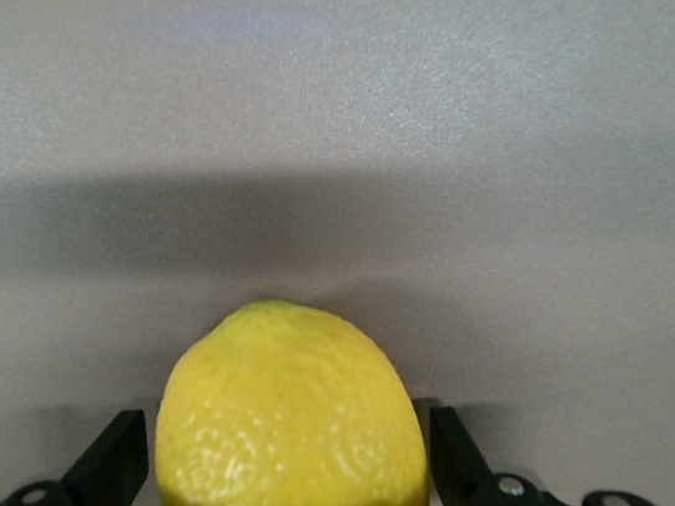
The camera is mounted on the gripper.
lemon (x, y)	(291,426)
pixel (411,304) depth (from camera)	14.3 cm
